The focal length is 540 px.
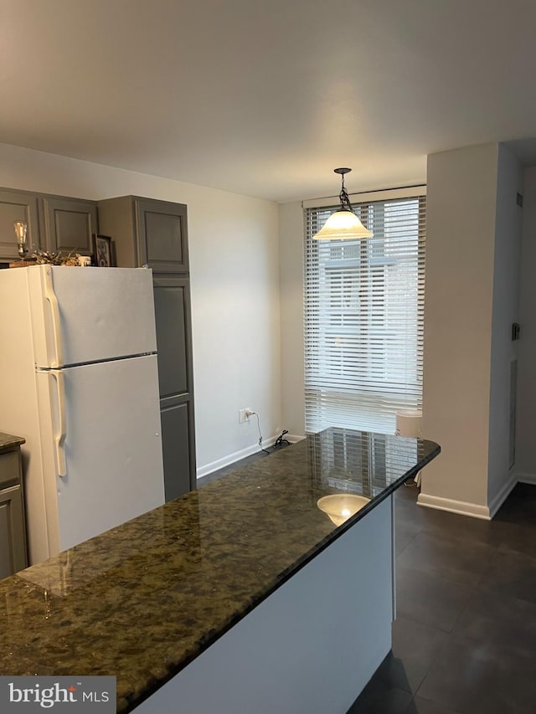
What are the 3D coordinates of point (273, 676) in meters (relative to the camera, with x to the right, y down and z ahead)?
(0.01, 0.87, 1.46)

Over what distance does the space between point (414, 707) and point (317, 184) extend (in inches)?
147

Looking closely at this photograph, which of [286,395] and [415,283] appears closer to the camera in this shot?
[415,283]

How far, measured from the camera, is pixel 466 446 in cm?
366

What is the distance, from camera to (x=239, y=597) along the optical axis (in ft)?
3.50

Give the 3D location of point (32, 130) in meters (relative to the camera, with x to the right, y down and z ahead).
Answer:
(-1.23, -1.19, 2.82)

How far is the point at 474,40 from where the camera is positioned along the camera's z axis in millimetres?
1931

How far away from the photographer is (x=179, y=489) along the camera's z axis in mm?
3592

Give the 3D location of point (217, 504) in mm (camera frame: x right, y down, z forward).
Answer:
(-146, 424, 1549)

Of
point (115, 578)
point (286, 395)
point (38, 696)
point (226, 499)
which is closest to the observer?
point (38, 696)

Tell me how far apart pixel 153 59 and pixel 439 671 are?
8.72 feet

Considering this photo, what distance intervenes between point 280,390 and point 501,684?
3682mm

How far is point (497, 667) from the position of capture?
7.30 feet

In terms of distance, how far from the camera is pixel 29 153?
3168 mm

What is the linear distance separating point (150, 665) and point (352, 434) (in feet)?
5.03

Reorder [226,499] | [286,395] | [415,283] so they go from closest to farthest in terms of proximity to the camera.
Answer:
[226,499], [415,283], [286,395]

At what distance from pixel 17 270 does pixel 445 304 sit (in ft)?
8.65

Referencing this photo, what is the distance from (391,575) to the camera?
2254 mm

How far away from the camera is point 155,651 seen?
2.98 feet

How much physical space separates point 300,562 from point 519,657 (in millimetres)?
1680

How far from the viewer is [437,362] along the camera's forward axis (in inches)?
146

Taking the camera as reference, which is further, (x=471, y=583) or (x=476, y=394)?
(x=476, y=394)

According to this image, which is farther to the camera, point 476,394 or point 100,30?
point 476,394
